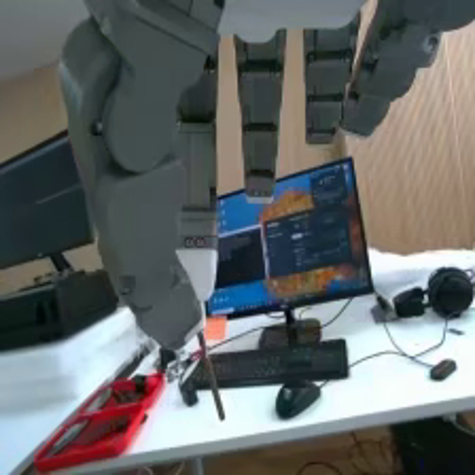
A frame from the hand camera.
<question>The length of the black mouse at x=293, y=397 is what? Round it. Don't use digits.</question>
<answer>nine centimetres</answer>
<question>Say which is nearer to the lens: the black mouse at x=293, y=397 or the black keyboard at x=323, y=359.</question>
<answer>the black mouse</answer>
